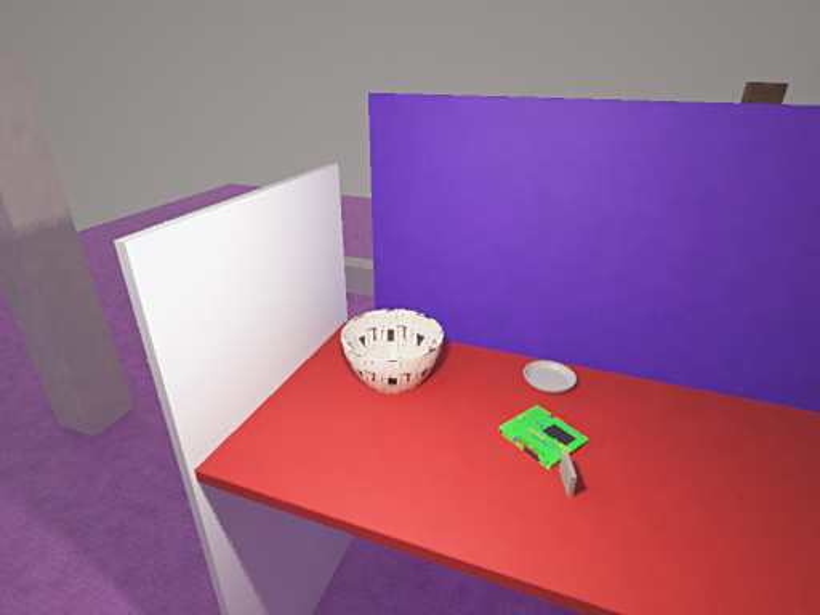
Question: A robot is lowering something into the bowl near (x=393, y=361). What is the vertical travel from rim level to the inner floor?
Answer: 11.1 cm

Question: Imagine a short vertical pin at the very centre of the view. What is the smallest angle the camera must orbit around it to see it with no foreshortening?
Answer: 27°

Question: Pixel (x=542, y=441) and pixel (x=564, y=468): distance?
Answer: 8.5 cm

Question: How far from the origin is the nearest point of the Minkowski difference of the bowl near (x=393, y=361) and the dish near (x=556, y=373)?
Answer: 19.8 cm

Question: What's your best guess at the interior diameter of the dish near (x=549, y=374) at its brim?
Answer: 10.5 cm

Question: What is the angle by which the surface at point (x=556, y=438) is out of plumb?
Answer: 89°

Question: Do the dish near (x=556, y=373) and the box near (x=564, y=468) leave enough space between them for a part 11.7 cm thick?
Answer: Yes

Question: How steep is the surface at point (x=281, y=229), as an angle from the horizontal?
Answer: 90°

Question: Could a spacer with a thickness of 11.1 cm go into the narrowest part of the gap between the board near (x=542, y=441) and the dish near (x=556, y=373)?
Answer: No

